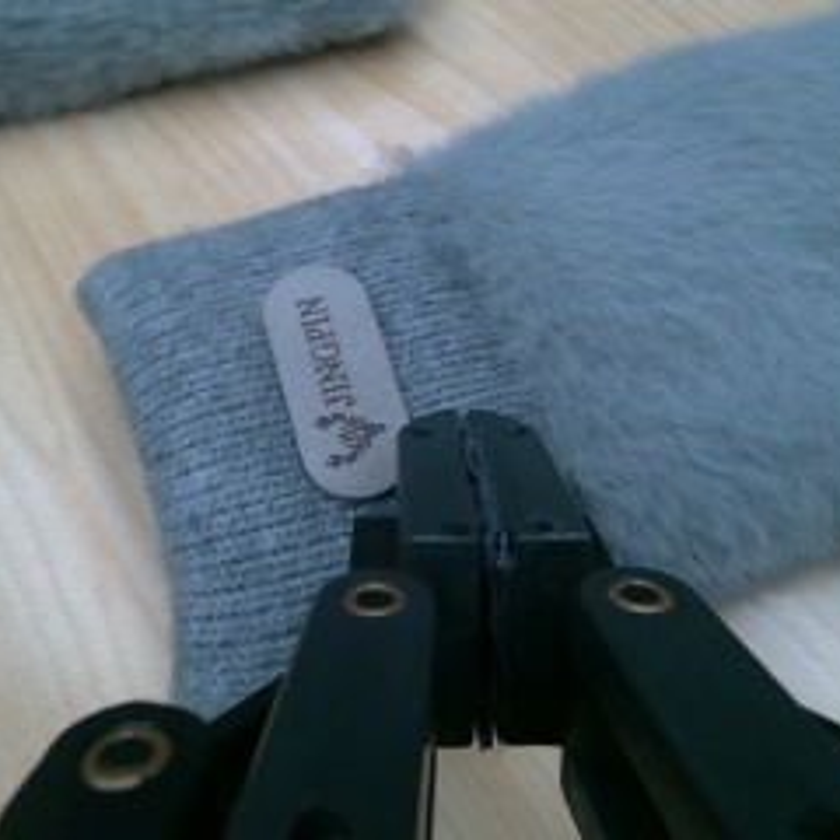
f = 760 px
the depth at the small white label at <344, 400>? 11.5 cm
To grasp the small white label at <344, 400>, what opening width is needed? 1.7 cm
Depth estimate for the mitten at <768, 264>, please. 13.3 cm
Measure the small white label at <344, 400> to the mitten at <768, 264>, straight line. 7.9 cm
